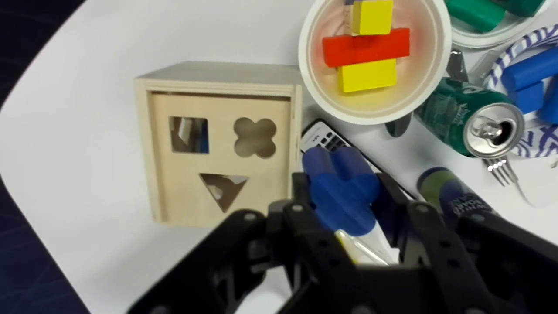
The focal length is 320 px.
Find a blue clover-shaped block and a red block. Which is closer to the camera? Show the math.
Blue clover-shaped block: at (341, 177), depth ≈ 16.0 cm
Red block: at (349, 49), depth ≈ 34.3 cm
Depths: 16.0 < 34.3
Closer to the camera: blue clover-shaped block
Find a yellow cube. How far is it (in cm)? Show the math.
Location: (369, 75)
Opposite edges: (338, 80), (395, 72)
Span in pixels = √((395 − 338)² + (80 − 72)²) = 58 px
True span ≈ 6.4 cm
Depth = focal length × true span / span in pixels = 320 × 6.4 / 58 = 35.3 cm
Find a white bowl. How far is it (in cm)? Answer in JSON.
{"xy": [376, 106], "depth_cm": 36.3}
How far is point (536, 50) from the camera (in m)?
0.37
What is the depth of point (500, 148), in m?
0.30
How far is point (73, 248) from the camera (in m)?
0.50
